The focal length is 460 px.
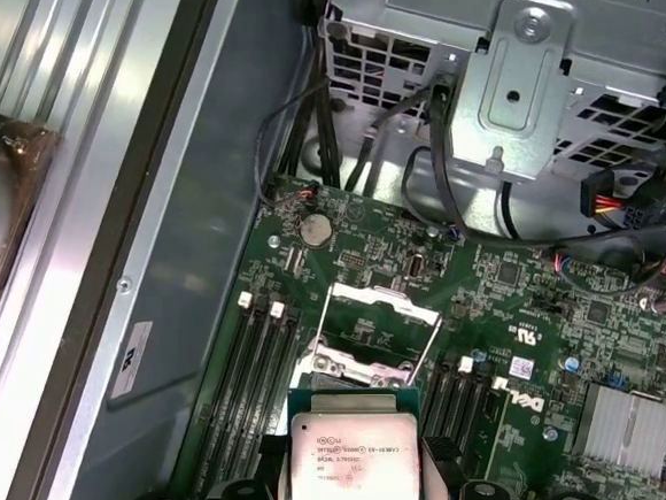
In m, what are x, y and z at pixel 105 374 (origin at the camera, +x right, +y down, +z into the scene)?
(-0.071, 0.038, 0.137)

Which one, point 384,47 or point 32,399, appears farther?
point 32,399

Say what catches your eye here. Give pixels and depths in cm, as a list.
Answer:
- cpu cover (384, 302): 28.5 cm

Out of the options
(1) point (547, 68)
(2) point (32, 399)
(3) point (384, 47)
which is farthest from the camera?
(2) point (32, 399)

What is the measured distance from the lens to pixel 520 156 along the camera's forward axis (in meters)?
0.21

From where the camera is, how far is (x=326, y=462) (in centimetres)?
14.1

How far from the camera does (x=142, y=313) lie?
173 mm

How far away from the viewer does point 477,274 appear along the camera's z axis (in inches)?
11.25

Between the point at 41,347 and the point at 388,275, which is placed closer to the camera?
the point at 388,275

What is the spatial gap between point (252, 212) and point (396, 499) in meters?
0.19

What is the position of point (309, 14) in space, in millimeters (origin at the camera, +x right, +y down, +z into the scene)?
(-14, -134, 260)

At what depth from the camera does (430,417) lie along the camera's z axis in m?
0.27

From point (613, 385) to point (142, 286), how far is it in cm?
27.2

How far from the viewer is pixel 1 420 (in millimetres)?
308

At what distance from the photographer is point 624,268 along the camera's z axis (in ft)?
0.96

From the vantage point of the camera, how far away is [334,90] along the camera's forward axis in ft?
0.99

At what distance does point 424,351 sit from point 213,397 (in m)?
0.14

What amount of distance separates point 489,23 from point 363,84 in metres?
0.09
